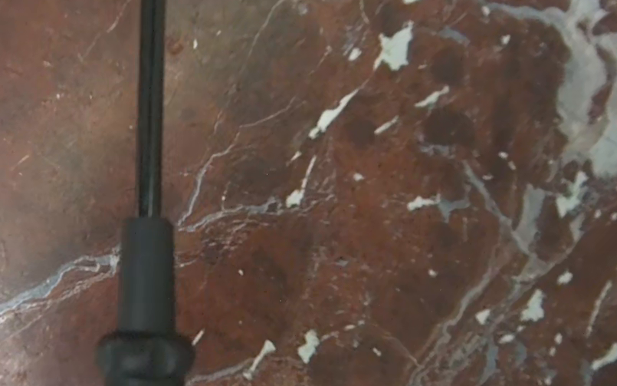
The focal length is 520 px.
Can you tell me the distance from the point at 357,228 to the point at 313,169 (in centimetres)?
2.1

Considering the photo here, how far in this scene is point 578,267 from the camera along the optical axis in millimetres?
186

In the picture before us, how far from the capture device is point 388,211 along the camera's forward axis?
0.16 m

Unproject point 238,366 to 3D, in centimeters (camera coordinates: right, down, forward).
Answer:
(-2.0, 4.7, 15.1)

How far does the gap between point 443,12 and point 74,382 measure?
0.14 meters

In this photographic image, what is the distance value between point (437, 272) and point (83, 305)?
0.10m

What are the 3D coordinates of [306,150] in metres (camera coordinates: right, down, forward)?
(-0.002, -0.011, 0.155)

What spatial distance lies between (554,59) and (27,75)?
0.484 ft

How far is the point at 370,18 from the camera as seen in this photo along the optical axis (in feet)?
0.52

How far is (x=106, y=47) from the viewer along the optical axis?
134mm

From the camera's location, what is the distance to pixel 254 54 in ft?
0.49

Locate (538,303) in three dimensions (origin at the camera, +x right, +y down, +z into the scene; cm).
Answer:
(6.3, 3.1, 18.2)

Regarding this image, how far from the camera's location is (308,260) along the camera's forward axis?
157 millimetres

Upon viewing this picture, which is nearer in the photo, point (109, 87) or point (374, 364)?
point (109, 87)

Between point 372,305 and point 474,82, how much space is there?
0.214ft

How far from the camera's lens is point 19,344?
12.8cm

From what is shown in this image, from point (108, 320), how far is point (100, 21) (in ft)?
0.25

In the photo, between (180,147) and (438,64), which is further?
(438,64)

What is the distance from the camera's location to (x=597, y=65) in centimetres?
18.3

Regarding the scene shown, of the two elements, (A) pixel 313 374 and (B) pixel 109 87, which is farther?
(A) pixel 313 374

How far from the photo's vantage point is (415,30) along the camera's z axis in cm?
16.4
